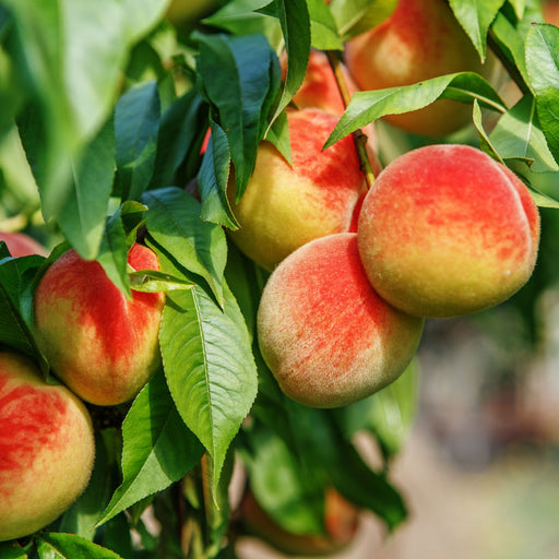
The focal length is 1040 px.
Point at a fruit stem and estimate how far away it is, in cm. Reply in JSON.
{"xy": [358, 132], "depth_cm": 46.3}
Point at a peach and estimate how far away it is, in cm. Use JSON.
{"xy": [447, 232], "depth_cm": 39.8}
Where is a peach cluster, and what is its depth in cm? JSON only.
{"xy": [397, 273], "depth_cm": 40.6}
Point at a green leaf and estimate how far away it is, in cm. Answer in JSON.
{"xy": [207, 367], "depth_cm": 41.3}
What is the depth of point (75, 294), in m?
0.413
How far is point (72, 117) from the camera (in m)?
0.278
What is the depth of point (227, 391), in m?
0.412
